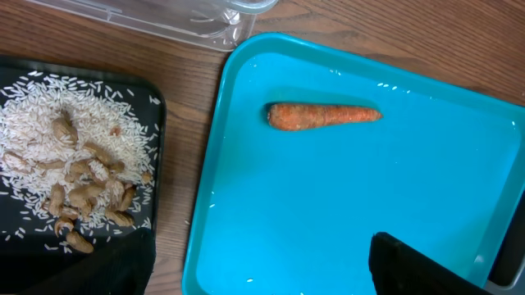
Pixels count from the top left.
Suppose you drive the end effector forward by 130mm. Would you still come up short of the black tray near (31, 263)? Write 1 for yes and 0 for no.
0

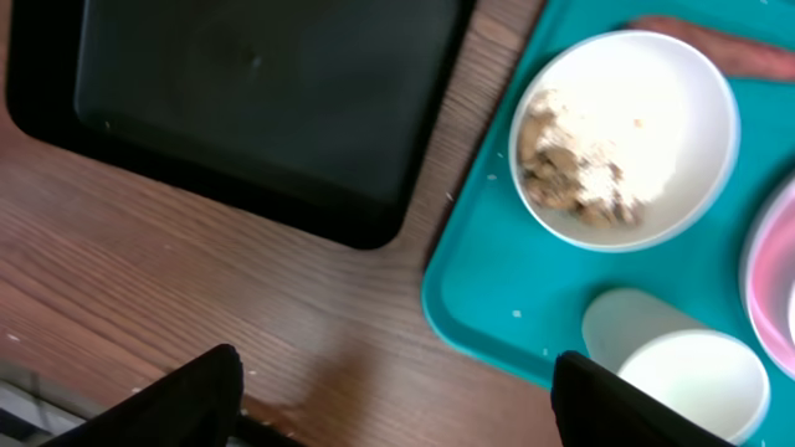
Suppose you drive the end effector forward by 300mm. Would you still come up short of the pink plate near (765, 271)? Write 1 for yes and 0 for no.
0

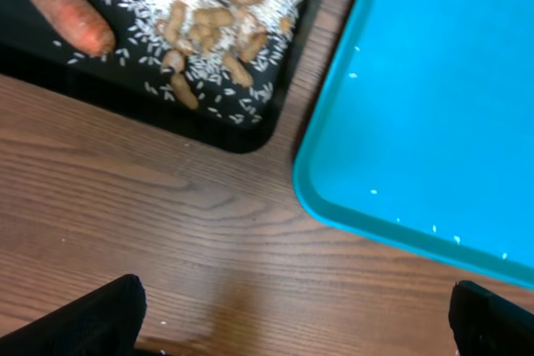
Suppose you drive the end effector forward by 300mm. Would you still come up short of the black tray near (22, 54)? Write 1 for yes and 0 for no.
0

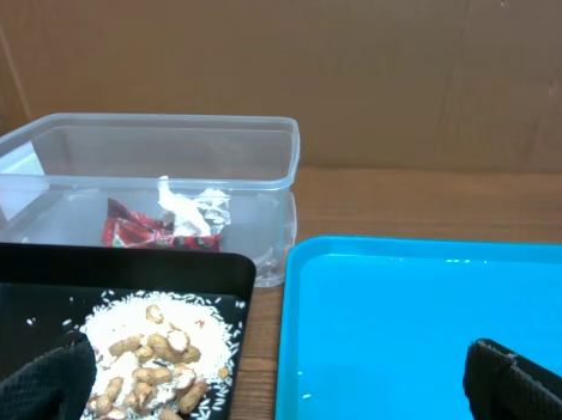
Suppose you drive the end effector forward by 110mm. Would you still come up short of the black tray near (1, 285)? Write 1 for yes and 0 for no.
1

